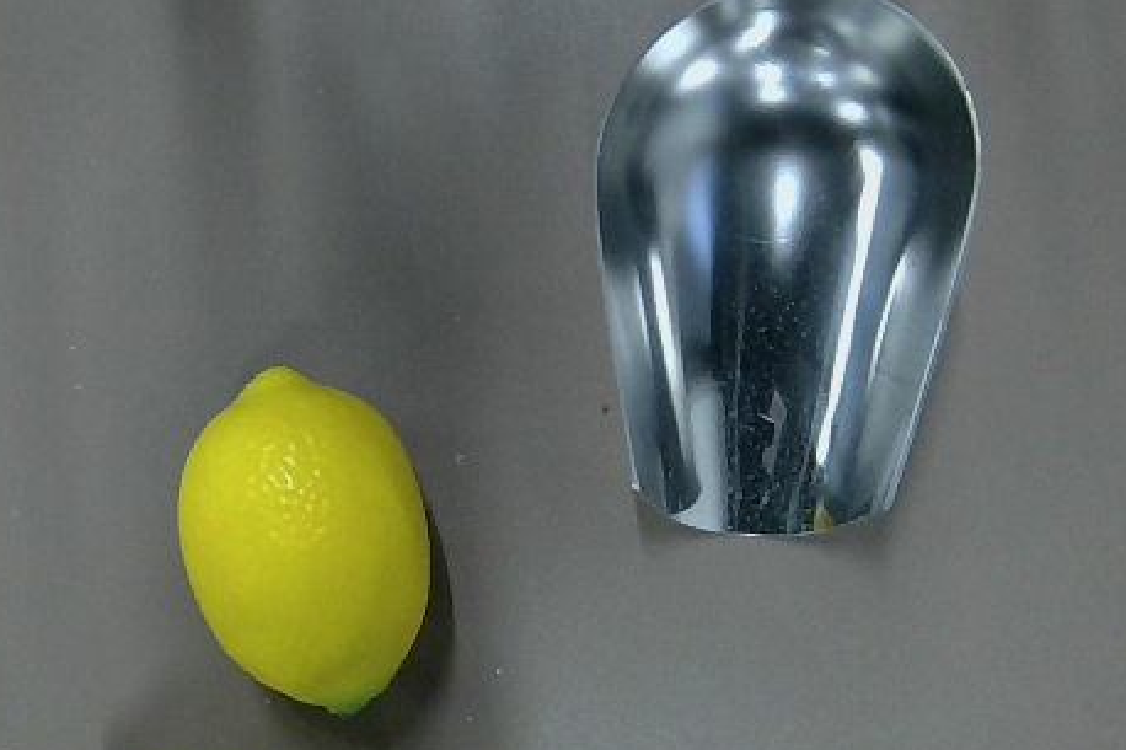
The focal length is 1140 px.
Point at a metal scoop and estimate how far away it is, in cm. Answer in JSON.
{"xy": [787, 141], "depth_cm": 29.1}
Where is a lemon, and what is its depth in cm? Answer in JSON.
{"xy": [301, 512], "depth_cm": 28.2}
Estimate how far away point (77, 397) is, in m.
0.355
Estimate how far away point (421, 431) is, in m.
0.343
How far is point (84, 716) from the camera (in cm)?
35.2
